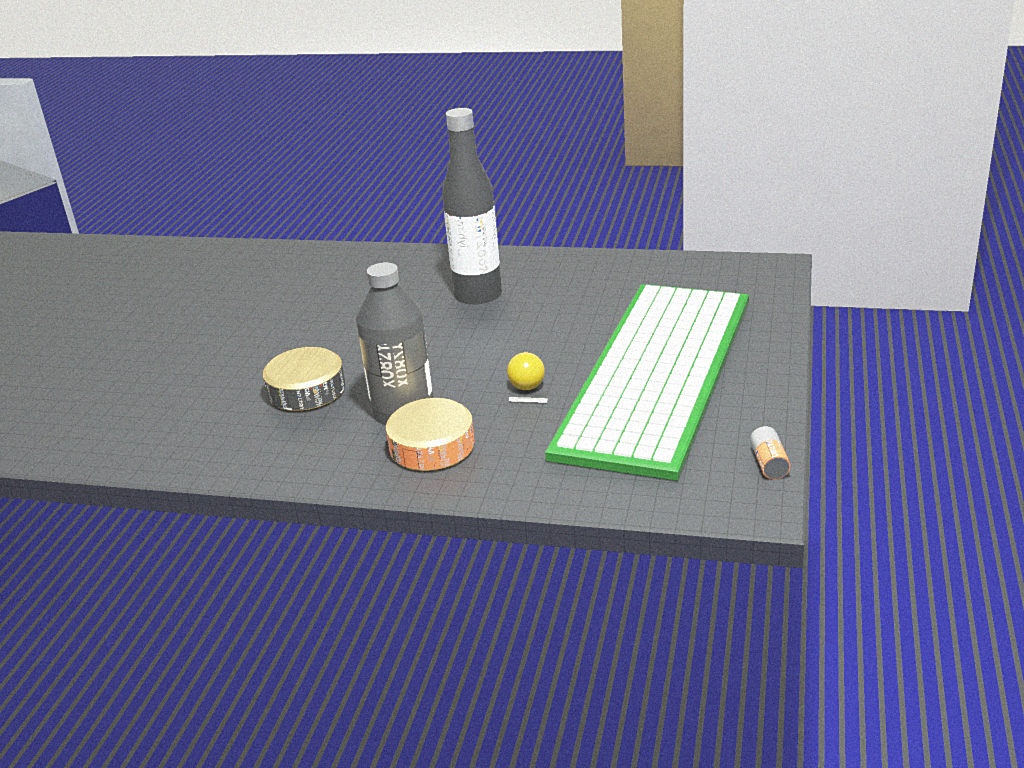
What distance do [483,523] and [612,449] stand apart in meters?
0.144

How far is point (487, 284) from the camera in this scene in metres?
1.399

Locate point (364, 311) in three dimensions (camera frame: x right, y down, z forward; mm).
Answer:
(-146, -72, 1144)

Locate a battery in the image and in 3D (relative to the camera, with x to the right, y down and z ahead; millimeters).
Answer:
(770, 453), at (237, 64, 1061)

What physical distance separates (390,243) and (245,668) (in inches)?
40.88

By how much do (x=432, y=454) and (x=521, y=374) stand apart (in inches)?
6.07

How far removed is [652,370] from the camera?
122.1 cm

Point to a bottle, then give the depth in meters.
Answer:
(392, 344), 1.142 meters

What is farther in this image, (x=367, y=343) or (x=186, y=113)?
(x=186, y=113)

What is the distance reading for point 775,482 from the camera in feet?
3.494

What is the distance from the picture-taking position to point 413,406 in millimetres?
1158

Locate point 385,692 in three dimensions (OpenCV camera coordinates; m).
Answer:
(-0.234, 0.572, 2.142)

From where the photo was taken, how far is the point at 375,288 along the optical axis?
3.721ft

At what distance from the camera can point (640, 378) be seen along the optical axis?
47.41 inches

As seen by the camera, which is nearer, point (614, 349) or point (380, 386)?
point (380, 386)

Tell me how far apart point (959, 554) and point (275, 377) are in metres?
1.642

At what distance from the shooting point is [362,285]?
4.849ft

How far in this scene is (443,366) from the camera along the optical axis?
1290 mm

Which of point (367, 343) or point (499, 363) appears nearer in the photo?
point (367, 343)
